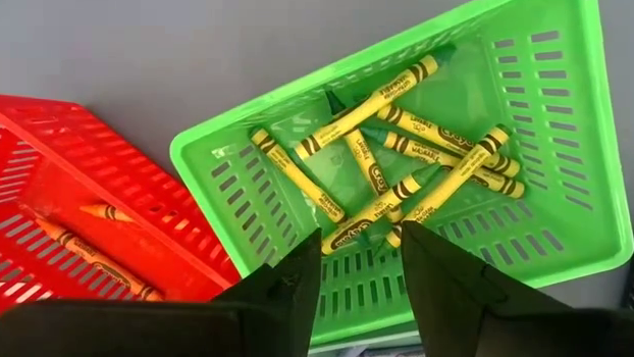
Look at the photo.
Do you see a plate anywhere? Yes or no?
No

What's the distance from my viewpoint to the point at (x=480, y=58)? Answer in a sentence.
The point at (x=480, y=58) sits 6.1 inches from the camera.

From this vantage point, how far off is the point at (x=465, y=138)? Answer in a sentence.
Measured from the camera, the point at (x=465, y=138) is 6.6 inches away.

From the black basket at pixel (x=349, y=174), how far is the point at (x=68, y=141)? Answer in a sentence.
I can't tell, because I don't see any black basket.

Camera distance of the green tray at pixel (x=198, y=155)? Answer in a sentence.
From the viewpoint of this photo, the green tray at pixel (x=198, y=155) is 5.4 inches away.

